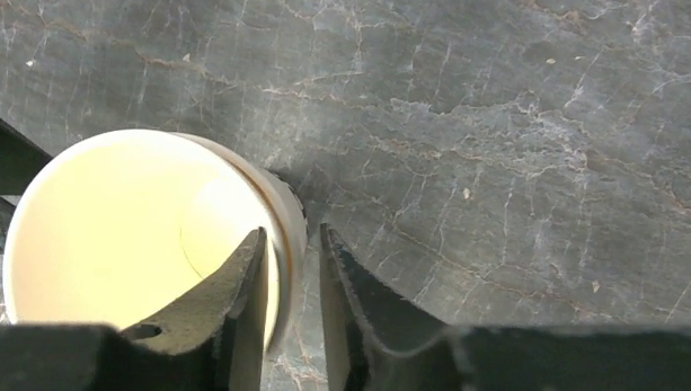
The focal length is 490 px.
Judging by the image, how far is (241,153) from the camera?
26.4 cm

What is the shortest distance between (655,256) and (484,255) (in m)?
0.075

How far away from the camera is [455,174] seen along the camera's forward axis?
0.249m

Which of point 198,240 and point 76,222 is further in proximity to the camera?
point 198,240

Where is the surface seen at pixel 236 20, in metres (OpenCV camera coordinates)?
(-0.061, -0.097, 0.262)

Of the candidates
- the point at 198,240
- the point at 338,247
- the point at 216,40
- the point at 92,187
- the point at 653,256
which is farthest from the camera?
the point at 216,40

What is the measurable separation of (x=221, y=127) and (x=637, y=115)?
0.674 ft

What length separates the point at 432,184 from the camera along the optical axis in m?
0.251

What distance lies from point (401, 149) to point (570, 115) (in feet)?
0.264

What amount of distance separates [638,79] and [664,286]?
9.6 cm

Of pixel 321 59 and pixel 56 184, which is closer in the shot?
pixel 56 184

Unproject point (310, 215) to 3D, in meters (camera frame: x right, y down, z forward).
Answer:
(-0.019, 0.011, 0.260)

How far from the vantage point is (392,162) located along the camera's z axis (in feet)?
0.830

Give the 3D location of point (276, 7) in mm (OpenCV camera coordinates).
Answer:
(-38, -102, 259)

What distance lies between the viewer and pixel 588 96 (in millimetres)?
240

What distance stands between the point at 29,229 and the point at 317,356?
0.165 meters

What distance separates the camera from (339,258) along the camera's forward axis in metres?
0.115

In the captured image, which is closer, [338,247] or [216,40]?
[338,247]

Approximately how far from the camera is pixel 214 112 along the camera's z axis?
10.44 inches

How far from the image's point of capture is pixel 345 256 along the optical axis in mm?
119

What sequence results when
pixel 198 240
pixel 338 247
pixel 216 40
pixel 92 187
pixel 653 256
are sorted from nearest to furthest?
1. pixel 338 247
2. pixel 92 187
3. pixel 198 240
4. pixel 653 256
5. pixel 216 40

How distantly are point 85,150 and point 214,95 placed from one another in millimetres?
140

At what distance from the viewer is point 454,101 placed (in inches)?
9.77
